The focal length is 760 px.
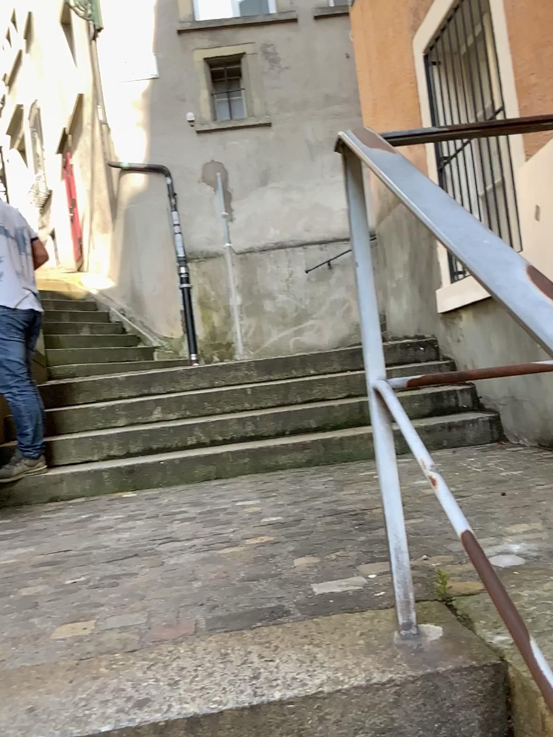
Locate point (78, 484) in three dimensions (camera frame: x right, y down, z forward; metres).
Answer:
(-1.00, 0.59, 3.86)

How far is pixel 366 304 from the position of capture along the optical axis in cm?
138

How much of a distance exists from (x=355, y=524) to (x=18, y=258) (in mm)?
2433

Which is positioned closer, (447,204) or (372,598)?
(447,204)

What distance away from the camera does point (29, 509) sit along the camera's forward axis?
349cm

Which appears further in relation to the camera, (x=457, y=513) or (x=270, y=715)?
(x=457, y=513)

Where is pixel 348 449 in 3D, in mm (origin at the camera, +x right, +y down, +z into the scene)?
(378, 428, 3989)

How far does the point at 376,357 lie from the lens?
131cm

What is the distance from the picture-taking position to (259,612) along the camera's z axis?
1553mm

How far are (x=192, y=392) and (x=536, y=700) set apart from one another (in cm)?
400

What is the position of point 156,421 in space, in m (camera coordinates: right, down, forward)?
(-0.70, 0.31, 4.44)

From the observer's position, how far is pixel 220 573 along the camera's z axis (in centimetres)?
192

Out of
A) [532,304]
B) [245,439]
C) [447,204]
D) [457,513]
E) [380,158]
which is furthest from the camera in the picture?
[245,439]

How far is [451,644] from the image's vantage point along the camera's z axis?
49.4 inches

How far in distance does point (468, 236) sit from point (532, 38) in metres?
2.76

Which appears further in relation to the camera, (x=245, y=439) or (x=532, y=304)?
(x=245, y=439)

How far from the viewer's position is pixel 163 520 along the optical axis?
285 cm

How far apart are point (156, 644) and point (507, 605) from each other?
831 millimetres

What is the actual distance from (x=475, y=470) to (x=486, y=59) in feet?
6.82

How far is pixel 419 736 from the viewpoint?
1.19 m

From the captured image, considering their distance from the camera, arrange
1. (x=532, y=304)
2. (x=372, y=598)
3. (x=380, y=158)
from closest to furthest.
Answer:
(x=532, y=304) < (x=380, y=158) < (x=372, y=598)

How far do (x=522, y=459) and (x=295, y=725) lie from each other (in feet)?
7.27

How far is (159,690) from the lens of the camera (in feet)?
4.07
